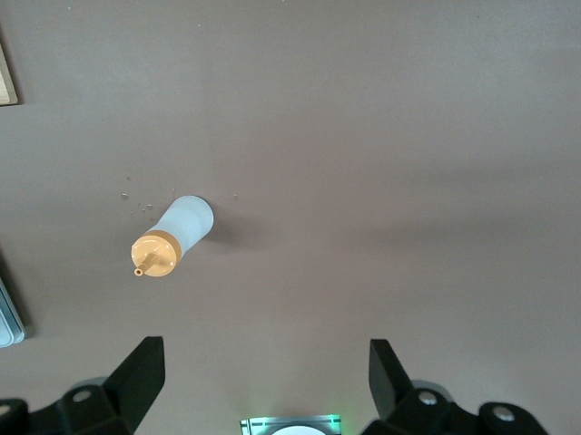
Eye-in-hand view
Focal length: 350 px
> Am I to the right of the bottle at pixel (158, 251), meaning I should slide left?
Yep.
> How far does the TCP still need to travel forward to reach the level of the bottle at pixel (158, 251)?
The bottle at pixel (158, 251) is 24.2 centimetres ahead.
